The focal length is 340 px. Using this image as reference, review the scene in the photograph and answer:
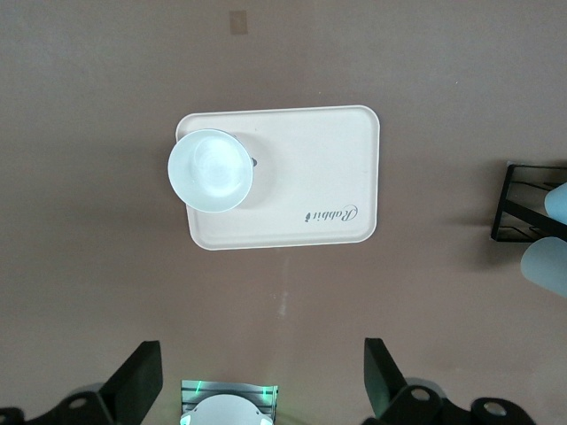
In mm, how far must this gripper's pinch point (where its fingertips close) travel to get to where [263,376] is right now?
573

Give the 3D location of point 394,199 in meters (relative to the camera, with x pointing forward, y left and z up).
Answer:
(0.562, -0.178, 0.027)

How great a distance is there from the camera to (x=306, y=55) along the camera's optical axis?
1.608ft

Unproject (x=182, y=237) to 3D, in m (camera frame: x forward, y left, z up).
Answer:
(0.578, 0.175, -0.036)

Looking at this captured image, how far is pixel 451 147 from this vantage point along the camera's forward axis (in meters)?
0.536

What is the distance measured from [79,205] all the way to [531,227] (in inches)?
29.50

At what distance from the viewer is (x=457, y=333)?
64.9cm

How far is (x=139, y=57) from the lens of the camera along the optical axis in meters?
0.488

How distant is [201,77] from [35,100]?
0.250 m

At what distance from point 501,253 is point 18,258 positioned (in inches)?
33.03

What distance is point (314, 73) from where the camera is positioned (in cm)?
49.9

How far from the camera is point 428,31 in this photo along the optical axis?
48.2 cm

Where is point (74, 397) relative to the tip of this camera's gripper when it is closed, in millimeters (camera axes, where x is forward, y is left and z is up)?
(-60, 54, 7)

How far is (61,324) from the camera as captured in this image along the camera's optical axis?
63.0cm

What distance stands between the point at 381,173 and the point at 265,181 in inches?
7.31

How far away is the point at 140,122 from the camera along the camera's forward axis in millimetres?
517

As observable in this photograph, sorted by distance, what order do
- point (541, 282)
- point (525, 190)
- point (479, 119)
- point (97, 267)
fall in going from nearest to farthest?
point (541, 282)
point (479, 119)
point (525, 190)
point (97, 267)

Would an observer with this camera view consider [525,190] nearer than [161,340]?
Yes

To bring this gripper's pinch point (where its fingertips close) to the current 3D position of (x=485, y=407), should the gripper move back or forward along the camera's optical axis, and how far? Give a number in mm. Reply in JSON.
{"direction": "back", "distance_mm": 68}

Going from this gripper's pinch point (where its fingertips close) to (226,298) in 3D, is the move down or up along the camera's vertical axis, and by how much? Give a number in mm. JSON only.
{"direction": "down", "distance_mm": 86}

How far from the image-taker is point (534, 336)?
2.147ft

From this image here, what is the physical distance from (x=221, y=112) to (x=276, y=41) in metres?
0.128

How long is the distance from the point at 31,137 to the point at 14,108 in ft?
0.147

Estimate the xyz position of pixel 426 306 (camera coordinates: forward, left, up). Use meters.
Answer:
(0.630, -0.258, -0.167)

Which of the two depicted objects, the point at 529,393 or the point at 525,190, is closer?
the point at 525,190

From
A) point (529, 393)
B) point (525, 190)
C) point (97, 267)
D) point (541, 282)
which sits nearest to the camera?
point (541, 282)

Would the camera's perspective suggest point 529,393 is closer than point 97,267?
No
